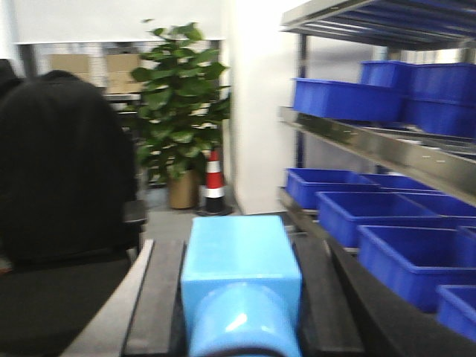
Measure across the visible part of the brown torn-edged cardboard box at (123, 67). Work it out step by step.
Physical size ≈ 26.5 cm
Edge pixels: (123, 54), (124, 93)
Apparent size = √((124 − 123)² + (93 − 54)²) = 39 px
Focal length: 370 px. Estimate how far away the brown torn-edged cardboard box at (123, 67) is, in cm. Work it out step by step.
Depth = focal length × physical size ÷ apparent size = 370 × 26.5 ÷ 39 = 251.4 cm
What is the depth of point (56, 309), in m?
1.13
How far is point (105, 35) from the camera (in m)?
2.77
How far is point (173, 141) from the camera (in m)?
2.60
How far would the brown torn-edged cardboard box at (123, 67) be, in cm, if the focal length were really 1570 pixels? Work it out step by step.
Depth = focal length × physical size ÷ apparent size = 1570 × 26.5 ÷ 39 = 1066.8 cm
